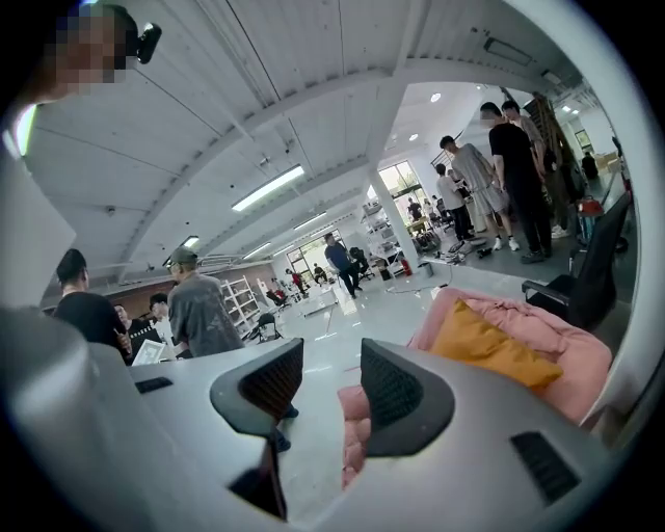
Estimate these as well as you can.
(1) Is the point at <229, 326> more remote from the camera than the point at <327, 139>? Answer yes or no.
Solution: No.
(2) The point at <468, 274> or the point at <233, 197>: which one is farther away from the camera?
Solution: point at <233, 197>
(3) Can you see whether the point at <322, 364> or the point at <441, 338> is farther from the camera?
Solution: point at <322, 364>
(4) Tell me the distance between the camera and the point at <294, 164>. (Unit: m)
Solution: 2.39
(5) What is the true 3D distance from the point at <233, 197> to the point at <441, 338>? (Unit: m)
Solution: 3.24
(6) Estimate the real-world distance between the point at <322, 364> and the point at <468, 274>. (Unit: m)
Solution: 2.32
